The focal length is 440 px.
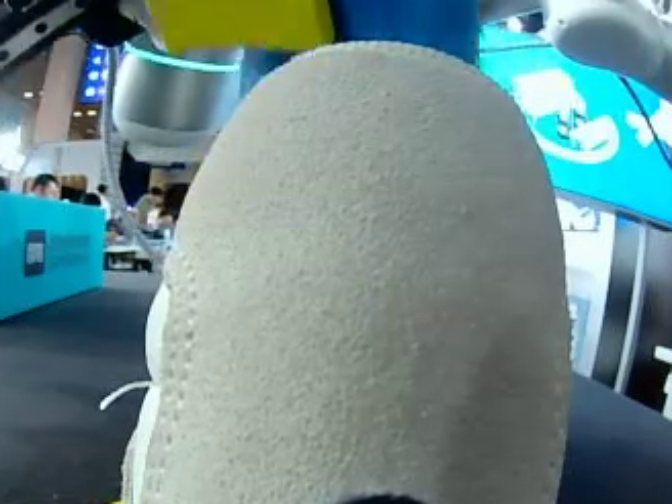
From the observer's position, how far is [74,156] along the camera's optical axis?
5.603 metres

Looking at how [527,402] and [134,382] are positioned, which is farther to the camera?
[134,382]

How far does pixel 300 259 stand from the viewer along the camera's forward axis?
0.053 meters

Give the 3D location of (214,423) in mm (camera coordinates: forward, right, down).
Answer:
(49, -15, 21)

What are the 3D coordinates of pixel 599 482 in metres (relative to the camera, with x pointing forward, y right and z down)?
(0.178, 0.146, 0.115)

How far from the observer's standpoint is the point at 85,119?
5.828 metres

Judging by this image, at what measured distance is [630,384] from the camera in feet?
5.339

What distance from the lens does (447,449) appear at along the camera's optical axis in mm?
49

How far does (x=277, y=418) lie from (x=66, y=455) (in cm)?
16.6

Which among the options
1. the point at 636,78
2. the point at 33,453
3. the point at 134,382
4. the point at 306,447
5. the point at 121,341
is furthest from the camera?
the point at 636,78

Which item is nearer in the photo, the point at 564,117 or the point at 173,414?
the point at 173,414

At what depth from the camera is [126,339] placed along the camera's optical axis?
1.193 feet

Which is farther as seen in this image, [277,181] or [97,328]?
[97,328]

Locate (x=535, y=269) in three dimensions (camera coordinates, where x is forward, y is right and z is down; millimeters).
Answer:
(57, 28, 1)

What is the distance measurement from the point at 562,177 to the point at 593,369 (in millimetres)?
946

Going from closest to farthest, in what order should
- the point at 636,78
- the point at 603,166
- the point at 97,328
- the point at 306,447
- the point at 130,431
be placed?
the point at 306,447 < the point at 130,431 < the point at 97,328 < the point at 636,78 < the point at 603,166

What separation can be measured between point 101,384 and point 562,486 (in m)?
0.282

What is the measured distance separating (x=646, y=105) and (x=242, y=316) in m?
2.068

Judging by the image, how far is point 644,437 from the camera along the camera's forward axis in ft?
0.797

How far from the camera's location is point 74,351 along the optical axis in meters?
0.301

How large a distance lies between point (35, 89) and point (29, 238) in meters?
7.212

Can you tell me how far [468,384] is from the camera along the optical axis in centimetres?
5.1

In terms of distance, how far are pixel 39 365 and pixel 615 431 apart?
43.3 cm
